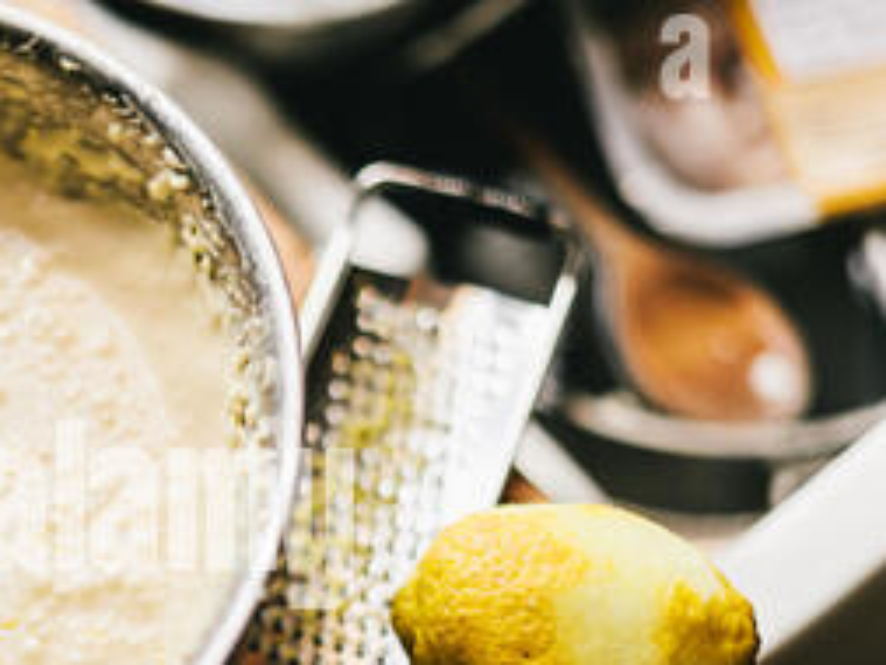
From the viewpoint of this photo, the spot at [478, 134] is 29.4 inches away.
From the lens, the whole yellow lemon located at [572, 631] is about 20.8 inches away.
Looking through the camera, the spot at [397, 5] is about 27.6 inches away.
